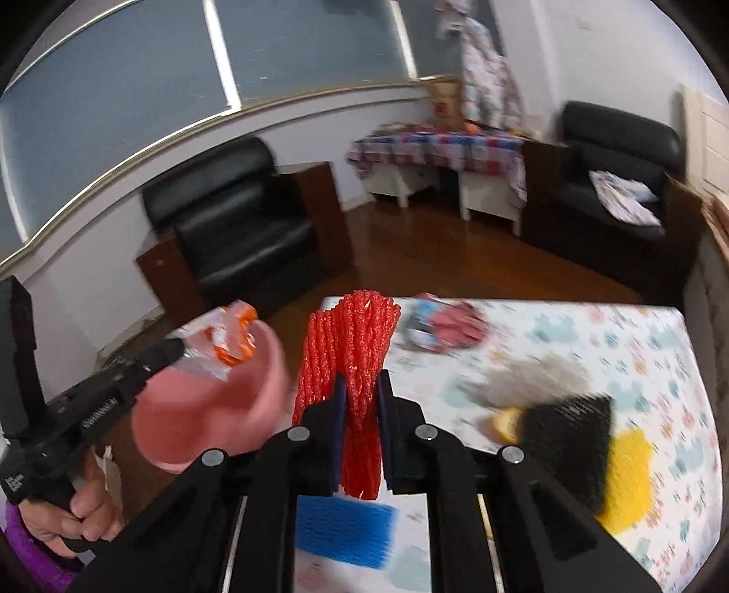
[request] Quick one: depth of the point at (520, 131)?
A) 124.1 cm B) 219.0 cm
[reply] A)
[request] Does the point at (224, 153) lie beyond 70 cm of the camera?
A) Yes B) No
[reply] A)
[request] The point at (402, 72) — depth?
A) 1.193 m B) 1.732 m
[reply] B)
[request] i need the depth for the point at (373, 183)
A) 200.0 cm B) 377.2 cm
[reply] A)
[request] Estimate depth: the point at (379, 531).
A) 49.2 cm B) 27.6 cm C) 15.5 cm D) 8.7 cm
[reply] C)
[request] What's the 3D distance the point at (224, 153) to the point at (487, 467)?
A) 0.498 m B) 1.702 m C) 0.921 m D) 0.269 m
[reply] B)
